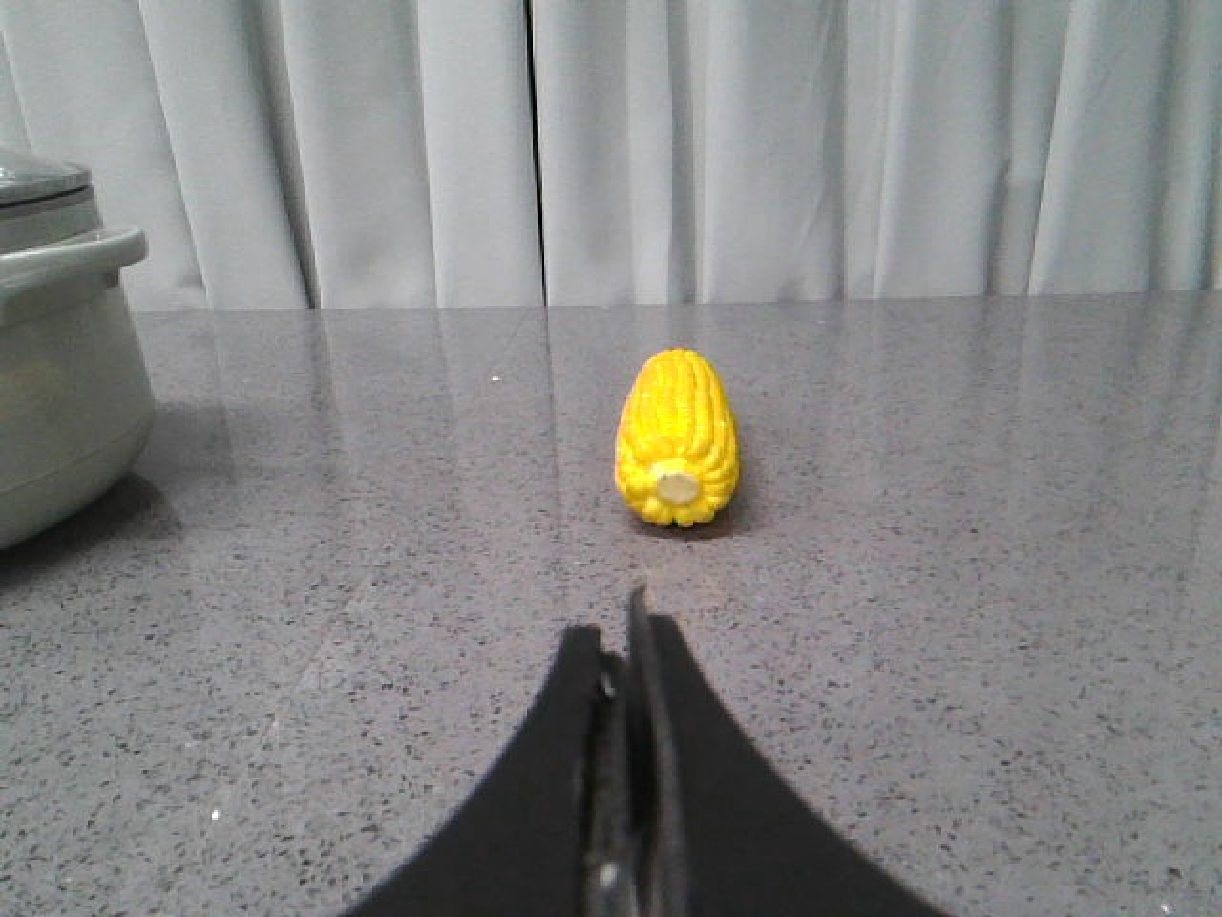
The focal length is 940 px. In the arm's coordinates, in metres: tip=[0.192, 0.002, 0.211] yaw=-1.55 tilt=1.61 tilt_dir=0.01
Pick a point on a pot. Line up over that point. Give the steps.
Pot: pixel (60, 362)
Going straight down, the gripper lands: below the image
Error right in the image ≈ -0.216 m
Error up in the image ≈ 0.256 m
Image right, in the arm's axes = (cos(yaw), sin(yaw)) = (cos(-1.55), sin(-1.55)) = (0.021, -1.000)
Image up, in the arm's axes = (-sin(yaw), cos(yaw)) = (1.000, 0.021)
Move = error right × image right + error up × image up = -0.216 × (0.021, -1.000) + 0.256 × (1.000, 0.021) = (0.251, 0.221) m
New position = tip + move = (0.192, 0.002) + (0.251, 0.221) = (0.443, 0.223) m
Length of the move = √(0.251² + 0.221²) = 0.334 m
Lined up to begin with (within 0.02 m)? 0.334 ≥ 0.02, so no
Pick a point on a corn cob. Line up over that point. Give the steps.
Corn cob: pixel (676, 434)
Going straight down, the gripper lands: below the image
Error right in the image ≈ 0.020 m
Error up in the image ≈ 0.255 m
Image right, in the arm's axes = (cos(yaw), sin(yaw)) = (cos(-1.55), sin(-1.55)) = (0.021, -1.000)
Image up, in the arm's axes = (-sin(yaw), cos(yaw)) = (1.000, 0.021)
Move = error right × image right + error up × image up = 0.020 × (0.021, -1.000) + 0.255 × (1.000, 0.021) = (0.255, -0.015) m
New position = tip + move = (0.192, 0.002) + (0.255, -0.015) = (0.447, -0.013) m
Length of the move = √(0.255² + (-0.015)²) = 0.255 m
Lined up to begin with (within 0.02 m)? 0.255 ≥ 0.02, so no
